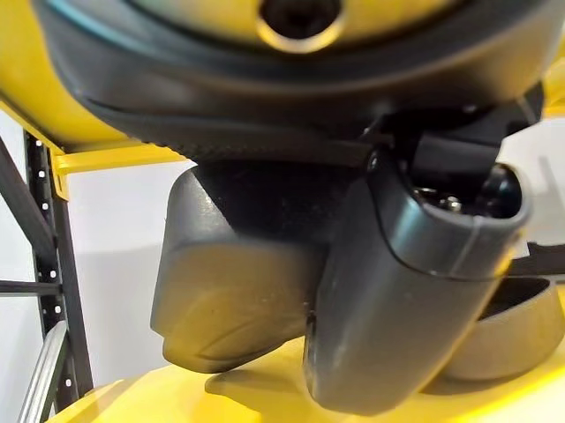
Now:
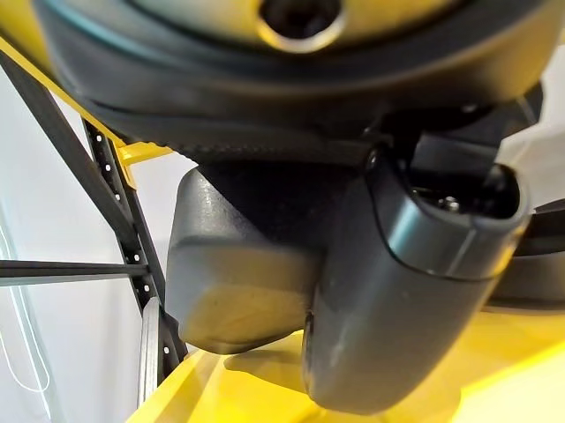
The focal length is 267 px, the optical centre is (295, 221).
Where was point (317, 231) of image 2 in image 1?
moved
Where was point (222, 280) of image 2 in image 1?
moved
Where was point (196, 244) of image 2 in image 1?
moved
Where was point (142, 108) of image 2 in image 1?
on the gripper
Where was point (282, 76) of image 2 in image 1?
on the gripper
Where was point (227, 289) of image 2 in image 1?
moved
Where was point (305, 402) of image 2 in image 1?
out of view
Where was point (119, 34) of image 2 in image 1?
on the gripper
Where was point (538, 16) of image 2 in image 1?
on the gripper
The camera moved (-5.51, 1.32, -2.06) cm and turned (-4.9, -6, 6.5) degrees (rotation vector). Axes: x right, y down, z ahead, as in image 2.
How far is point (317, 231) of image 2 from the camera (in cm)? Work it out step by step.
In image 1: it moved, so can't triangulate
Depth ≈ 7.2 cm
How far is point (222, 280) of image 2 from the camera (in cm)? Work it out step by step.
In image 1: it moved, so can't triangulate
Depth ≈ 7.9 cm
